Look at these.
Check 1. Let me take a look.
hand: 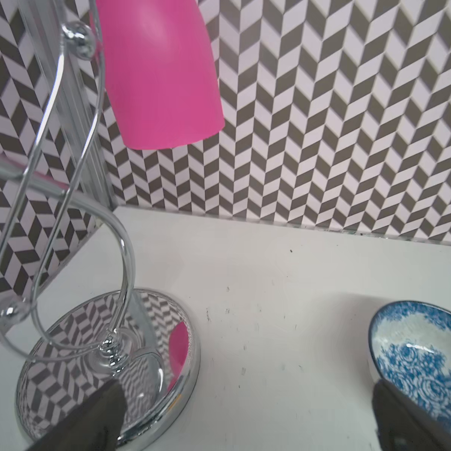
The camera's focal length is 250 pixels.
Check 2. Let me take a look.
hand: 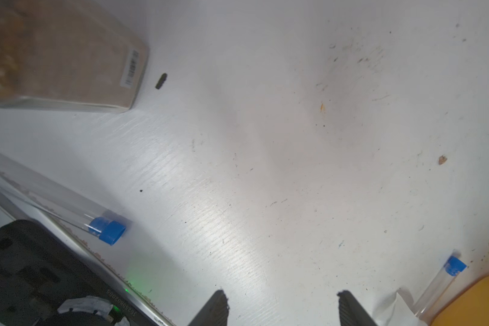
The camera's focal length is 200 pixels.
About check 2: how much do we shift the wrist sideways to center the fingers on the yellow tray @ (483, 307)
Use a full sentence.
Taken left-right from the claw, the yellow tray @ (483, 307) is located 10.9 inches right.

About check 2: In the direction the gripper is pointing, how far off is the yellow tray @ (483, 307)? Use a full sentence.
Ignoring sideways offset, the yellow tray @ (483, 307) is ahead of the fingertips along the tool axis by 4.0 inches.

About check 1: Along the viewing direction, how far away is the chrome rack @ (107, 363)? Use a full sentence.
From where the picture was taken, the chrome rack @ (107, 363) is about 8.9 inches away.

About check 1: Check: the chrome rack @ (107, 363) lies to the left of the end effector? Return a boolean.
true

